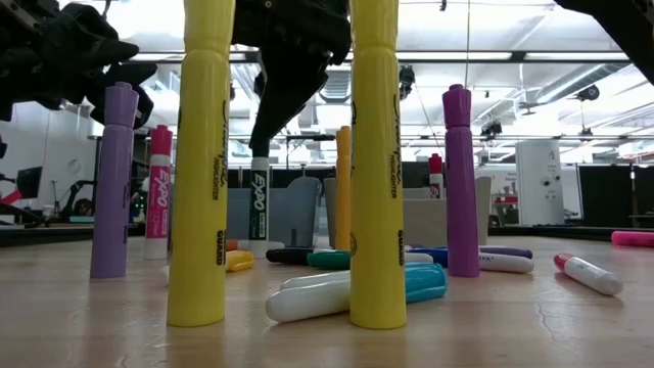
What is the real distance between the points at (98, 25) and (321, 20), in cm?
30.6
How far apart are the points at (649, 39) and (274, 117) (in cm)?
40.9
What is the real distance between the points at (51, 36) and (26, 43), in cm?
8.5
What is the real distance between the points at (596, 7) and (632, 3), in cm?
3.3
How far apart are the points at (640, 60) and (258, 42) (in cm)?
42.7
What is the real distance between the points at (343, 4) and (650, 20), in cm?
32.3
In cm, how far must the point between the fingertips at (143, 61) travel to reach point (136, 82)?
2.6
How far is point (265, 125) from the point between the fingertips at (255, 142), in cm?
2.7
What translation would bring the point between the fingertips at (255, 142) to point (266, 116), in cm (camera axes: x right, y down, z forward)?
1.3, -2.1, -2.1
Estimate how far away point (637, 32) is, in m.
0.362
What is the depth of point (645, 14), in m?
0.349
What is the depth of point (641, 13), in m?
0.349
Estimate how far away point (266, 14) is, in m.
0.300
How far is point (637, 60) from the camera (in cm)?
38.0
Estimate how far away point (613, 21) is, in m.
0.374
